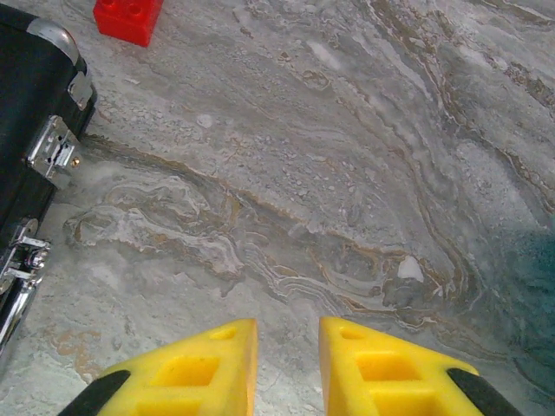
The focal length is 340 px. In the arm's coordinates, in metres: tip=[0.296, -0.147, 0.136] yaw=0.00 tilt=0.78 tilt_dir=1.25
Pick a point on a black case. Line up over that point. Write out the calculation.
Black case: at (47, 90)
Going straight down, the gripper lands at: (226, 321)
Gap right in the image ≈ -0.092 m
Gap up in the image ≈ 0.099 m
Image right, in the arm's axes = (cos(yaw), sin(yaw)) = (cos(0.00), sin(0.00)) = (1.000, 0.000)
Image up, in the arm's axes = (-sin(yaw), cos(yaw)) = (0.000, 1.000)
Move = gap right × image right + gap up × image up = -0.092 × (1.000, 0.000) + 0.099 × (0.000, 1.000) = (-0.092, 0.099) m
Target = tip + move = (0.296, -0.147) + (-0.092, 0.099) = (0.204, -0.048) m
Length of the move = √((-0.092)² + 0.099²) = 0.135 m
Lined up before moving (within 0.02 m)? 0.135 ≥ 0.02, so no
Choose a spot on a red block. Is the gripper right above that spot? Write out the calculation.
Red block: at (127, 21)
Going straight down, the gripper lands at: (226, 321)
Gap right in the image ≈ -0.074 m
Gap up in the image ≈ 0.184 m
Image right, in the arm's axes = (cos(yaw), sin(yaw)) = (cos(0.00), sin(0.00)) = (1.000, 0.000)
Image up, in the arm's axes = (-sin(yaw), cos(yaw)) = (0.000, 1.000)
Move = gap right × image right + gap up × image up = -0.074 × (1.000, 0.000) + 0.184 × (0.000, 1.000) = (-0.074, 0.184) m
Target = tip + move = (0.296, -0.147) + (-0.074, 0.184) = (0.222, 0.037) m
Length of the move = √((-0.074)² + 0.184²) = 0.198 m
Lined up (within 0.02 m)? 0.198 ≥ 0.02, so no
